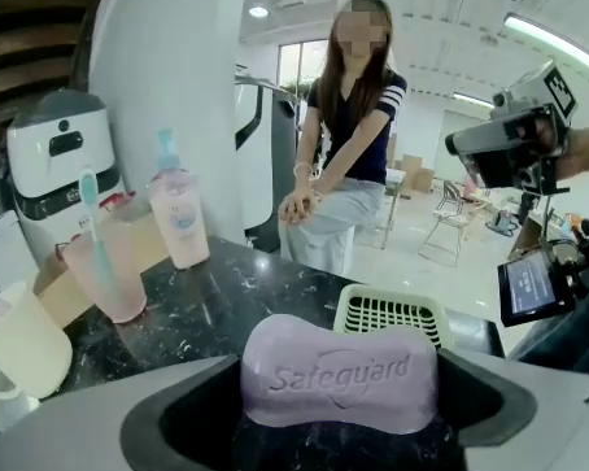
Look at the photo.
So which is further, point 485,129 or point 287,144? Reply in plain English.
It's point 287,144.
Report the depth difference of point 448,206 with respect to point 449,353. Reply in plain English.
Depth difference is 3.26 m.
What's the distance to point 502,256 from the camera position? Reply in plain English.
Close to 1.81 m.
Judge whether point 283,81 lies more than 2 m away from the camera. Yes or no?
yes
